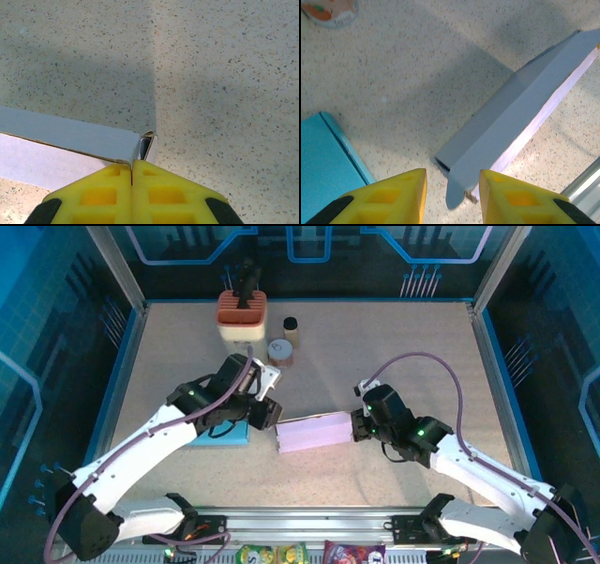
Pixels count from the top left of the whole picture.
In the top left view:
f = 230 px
(1) How long is a straight line from the fingertips to the paper box at 26,147 (centimetres)? Leave out the unit.
Solution: 4.5
